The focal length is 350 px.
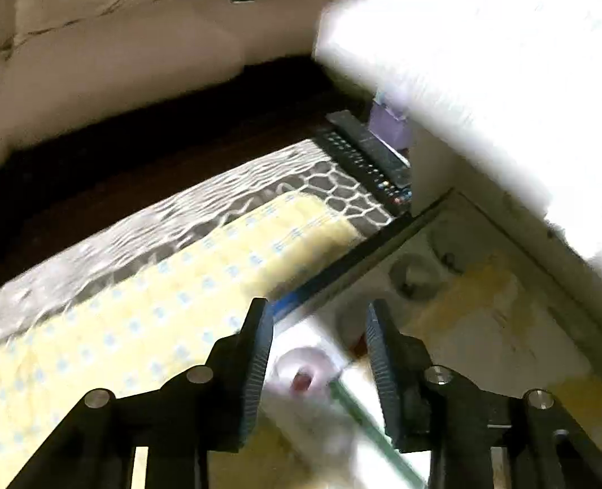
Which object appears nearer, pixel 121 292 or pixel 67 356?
pixel 67 356

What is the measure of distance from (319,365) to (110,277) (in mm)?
241

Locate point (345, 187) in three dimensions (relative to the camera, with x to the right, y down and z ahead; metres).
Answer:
(0.059, -0.075, 0.453)

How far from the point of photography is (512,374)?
0.21 m

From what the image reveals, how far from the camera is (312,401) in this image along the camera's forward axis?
0.20 m

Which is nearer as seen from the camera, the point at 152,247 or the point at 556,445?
the point at 556,445

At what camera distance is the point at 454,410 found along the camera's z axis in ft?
0.21

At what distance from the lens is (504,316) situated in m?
0.24

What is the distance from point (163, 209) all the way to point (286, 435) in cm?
29.9

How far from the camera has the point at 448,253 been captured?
291 mm

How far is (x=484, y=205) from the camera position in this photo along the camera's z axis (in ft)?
0.98

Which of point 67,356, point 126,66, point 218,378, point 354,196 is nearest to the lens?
point 218,378

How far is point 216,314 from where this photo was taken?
322 mm

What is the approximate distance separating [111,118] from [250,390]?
2.521 feet

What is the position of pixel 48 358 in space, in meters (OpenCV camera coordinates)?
(-0.244, 0.113, 0.260)

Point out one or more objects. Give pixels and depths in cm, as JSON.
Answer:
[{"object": "beige sofa", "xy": [67, 15], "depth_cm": 70.0}, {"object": "yellow dotted cloth", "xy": [67, 365], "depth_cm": 26.2}, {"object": "grey patterned mat", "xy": [208, 195], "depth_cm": 41.3}, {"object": "shallow storage box", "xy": [491, 302], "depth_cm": 24.4}]

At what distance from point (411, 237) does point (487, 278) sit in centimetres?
7.6

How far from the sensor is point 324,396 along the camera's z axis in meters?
0.21
